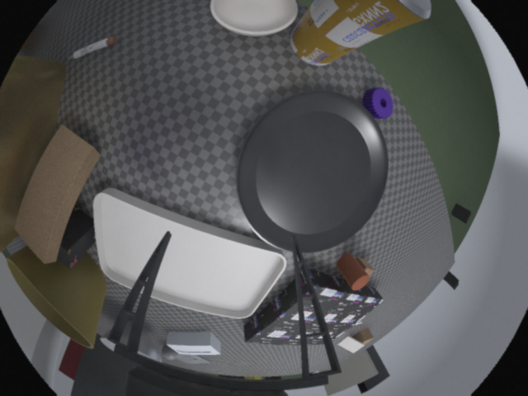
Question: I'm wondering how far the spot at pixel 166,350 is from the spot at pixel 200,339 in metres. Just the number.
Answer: 0.15

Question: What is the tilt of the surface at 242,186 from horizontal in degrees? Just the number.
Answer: 38

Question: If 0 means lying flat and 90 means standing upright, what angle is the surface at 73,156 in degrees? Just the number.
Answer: 37

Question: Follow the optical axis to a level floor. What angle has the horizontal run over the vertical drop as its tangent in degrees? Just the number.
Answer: 24

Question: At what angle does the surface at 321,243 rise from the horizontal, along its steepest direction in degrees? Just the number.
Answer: 35

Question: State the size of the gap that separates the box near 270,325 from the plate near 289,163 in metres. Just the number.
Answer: 0.04

